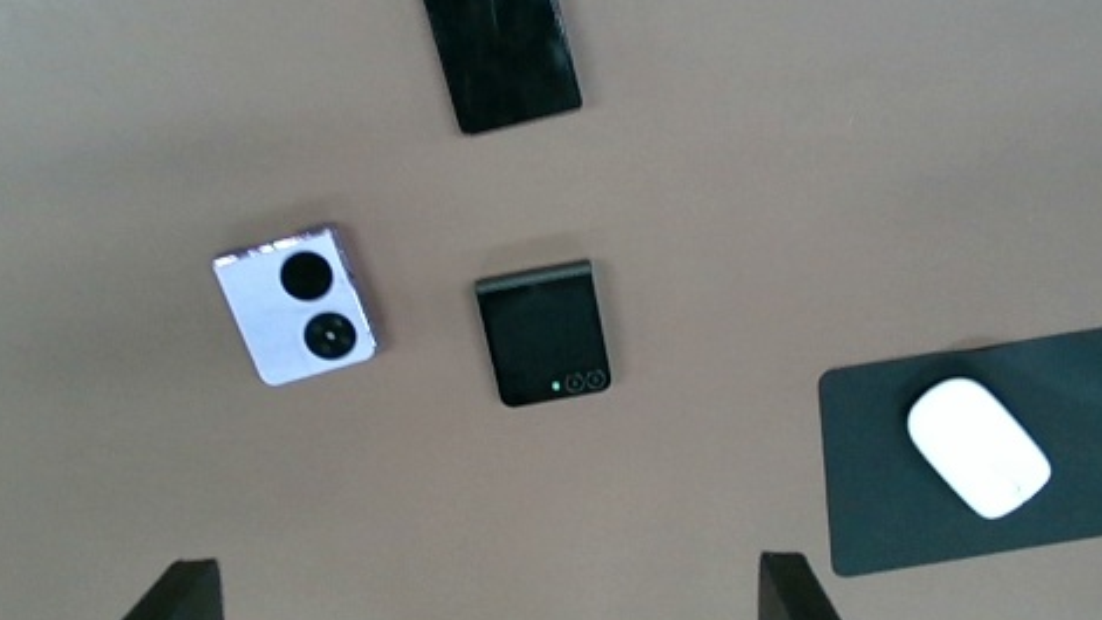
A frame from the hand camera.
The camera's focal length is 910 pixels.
[request] For the lilac phone located at (298, 307), the stationary target, which direction must the small black phone located at (546, 335) be moved horizontally in the image?
[reply] left
[request] Do you think the small black phone located at (546, 335) is narrow enough for the gripper fingers if they open to 200 mm?
[reply] yes
[request] Would a 100 mm gap between the fingers be wide enough for the lilac phone located at (298, 307)?
[reply] yes
